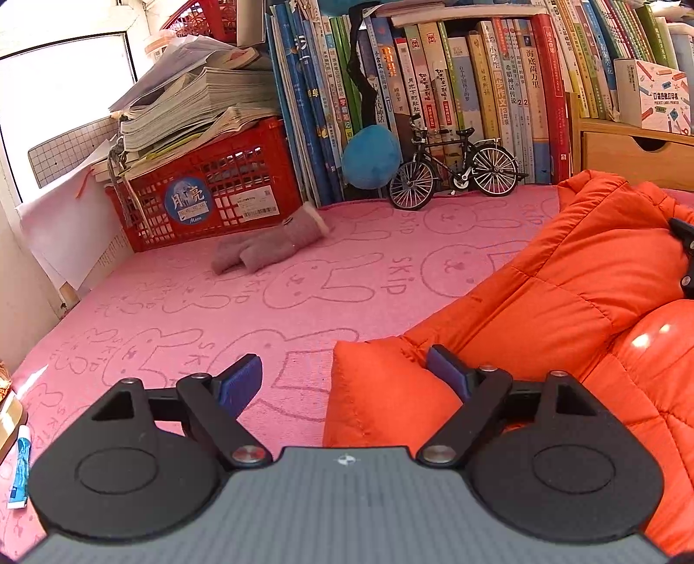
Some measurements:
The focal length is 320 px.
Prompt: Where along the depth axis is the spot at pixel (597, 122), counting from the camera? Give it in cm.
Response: 28.5cm, roughly.

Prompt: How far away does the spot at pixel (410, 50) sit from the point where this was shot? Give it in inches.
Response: Maybe 12.5in.

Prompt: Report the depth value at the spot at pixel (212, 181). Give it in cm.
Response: 41.9cm, roughly.

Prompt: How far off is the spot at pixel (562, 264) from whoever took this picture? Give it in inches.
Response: The camera is 5.0in from the spot at pixel (562, 264).

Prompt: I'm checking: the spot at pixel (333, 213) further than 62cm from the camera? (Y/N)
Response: N

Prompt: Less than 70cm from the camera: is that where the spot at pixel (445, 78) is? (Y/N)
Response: Y

